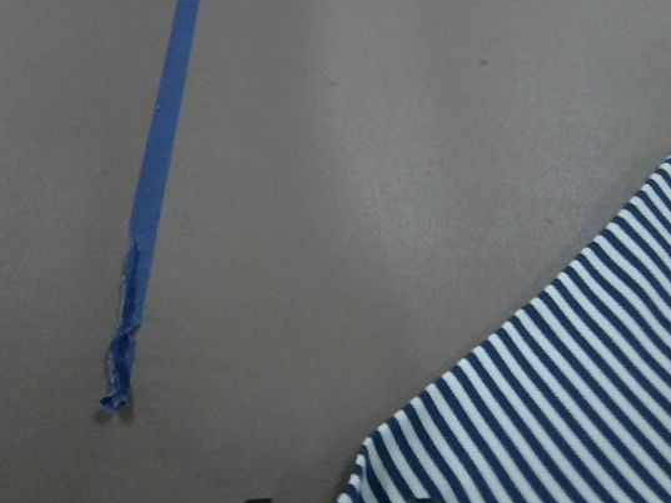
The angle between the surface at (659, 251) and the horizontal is 4°.
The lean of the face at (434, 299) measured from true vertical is 90°.
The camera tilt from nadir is 25°.
